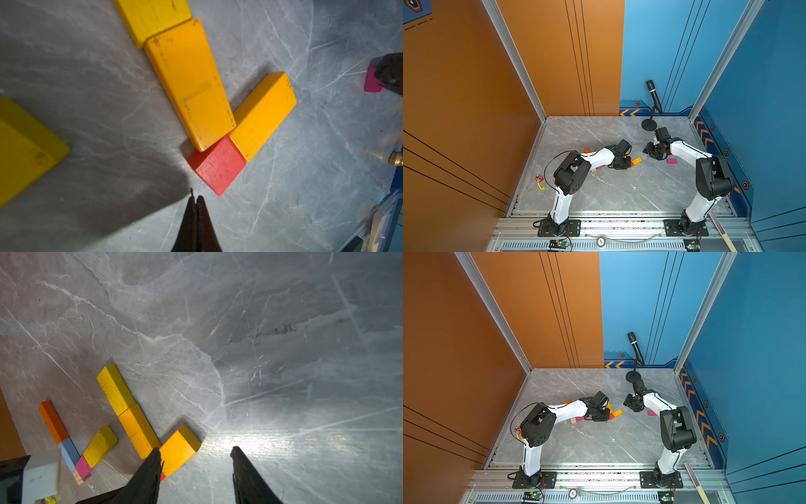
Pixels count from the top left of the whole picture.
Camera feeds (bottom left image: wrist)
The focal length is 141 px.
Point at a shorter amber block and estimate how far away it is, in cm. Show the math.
Position in the image: (179, 448)
Edge pixels: (167, 440), (185, 462)
Span in pixels = sqrt((185 - 167)**2 + (462 - 440)**2) = 28 px
True span ~ 3.0 cm
Distance = focal length * true span / span in pixels = 141 * 3.0 / 28 = 15.1 cm
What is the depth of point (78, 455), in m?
0.299
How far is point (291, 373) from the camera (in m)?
0.107
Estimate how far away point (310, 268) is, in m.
0.092
